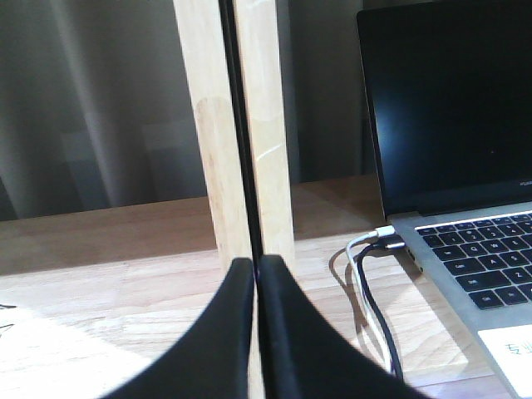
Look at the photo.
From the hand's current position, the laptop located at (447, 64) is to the right.
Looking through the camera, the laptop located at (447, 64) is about 42.6 cm away.
